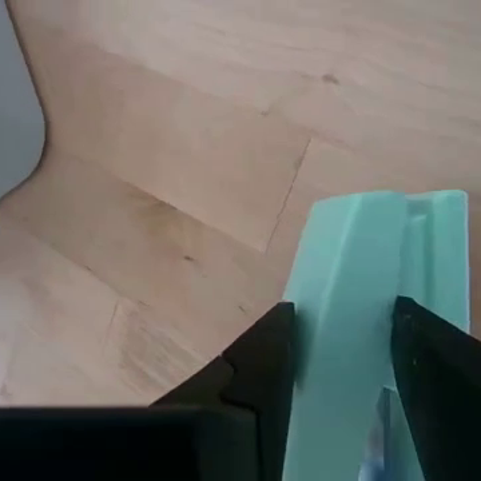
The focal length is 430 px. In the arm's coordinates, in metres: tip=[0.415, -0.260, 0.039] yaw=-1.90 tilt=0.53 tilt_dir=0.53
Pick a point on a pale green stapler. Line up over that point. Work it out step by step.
Pale green stapler: pixel (385, 289)
Going straight down, the gripper lands at: (342, 316)
Gap right in the image: about 0.010 m
Gap up in the image: about 0.008 m
Image right, in the arm's axes = (cos(yaw), sin(yaw)) = (cos(-1.90), sin(-1.90)) = (-0.323, -0.946)
Image up, in the arm's axes = (-sin(yaw), cos(yaw)) = (0.946, -0.323)
Move = gap right * image right + gap up * image up = 0.010 * (-0.323, -0.946) + 0.008 * (0.946, -0.323) = (0.004, -0.012) m
New position = tip + move = (0.415, -0.260) + (0.004, -0.012) = (0.419, -0.272) m
Distance to move = sqrt(0.004^2 + (-0.012)^2) = 0.013 m
Lined up before moving (within 0.02 m)? 0.013 < 0.02, so yes
